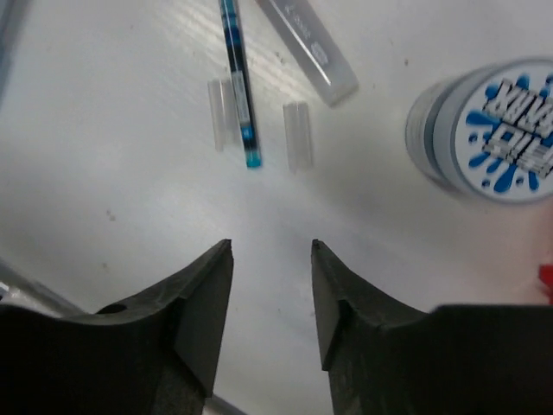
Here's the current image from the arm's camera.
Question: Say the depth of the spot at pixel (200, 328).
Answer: Approximately 9.5 centimeters

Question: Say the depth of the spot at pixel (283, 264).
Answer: Approximately 24.0 centimeters

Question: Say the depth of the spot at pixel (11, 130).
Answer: Approximately 23.2 centimeters

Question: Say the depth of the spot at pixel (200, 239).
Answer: Approximately 24.1 centimeters

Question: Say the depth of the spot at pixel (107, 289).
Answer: Approximately 25.6 centimeters

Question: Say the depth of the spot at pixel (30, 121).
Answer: Approximately 23.0 centimeters

